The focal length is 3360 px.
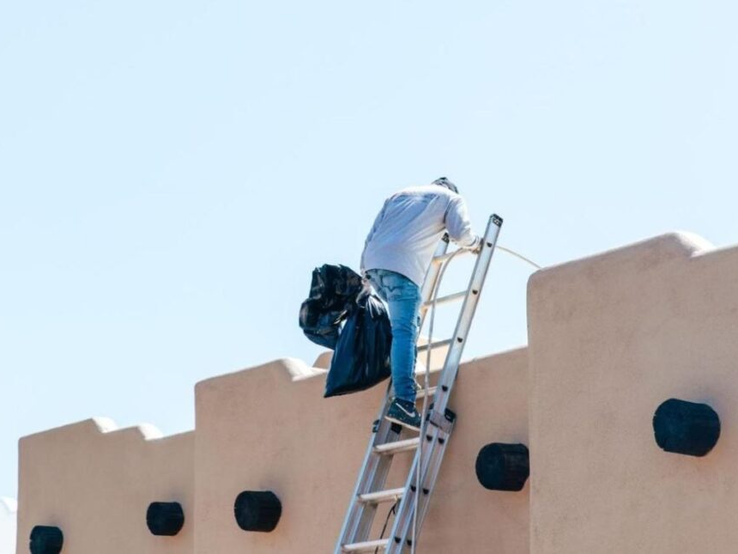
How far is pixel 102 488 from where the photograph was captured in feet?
81.1

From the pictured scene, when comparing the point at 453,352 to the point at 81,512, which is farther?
the point at 81,512

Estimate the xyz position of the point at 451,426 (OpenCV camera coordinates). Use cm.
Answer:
(44, 80, 1789)

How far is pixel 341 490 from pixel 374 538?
758 mm

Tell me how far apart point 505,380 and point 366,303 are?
126 cm

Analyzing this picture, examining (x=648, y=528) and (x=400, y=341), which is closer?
(x=648, y=528)

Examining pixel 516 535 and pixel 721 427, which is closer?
pixel 721 427

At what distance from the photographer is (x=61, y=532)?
25.2 meters

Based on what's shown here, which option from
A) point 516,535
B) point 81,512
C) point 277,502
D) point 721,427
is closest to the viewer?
point 721,427

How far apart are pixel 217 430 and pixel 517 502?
4.56 metres

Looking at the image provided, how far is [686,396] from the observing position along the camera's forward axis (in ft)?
47.7

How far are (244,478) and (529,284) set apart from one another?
16.3 feet

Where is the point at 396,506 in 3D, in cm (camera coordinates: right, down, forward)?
(14, 122, 1795)

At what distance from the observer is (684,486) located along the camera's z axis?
14.3m

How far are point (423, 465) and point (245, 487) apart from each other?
3.41 meters

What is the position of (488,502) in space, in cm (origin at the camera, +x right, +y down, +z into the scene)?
(62, 117, 1741)

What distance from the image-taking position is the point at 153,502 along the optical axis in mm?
23569

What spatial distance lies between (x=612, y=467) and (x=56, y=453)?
437 inches

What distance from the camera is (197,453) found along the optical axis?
71.2ft

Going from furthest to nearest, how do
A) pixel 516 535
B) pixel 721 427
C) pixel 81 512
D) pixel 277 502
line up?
pixel 81 512, pixel 277 502, pixel 516 535, pixel 721 427

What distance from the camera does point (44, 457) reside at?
25.7m

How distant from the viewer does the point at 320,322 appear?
1850 centimetres

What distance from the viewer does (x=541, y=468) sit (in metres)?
15.6
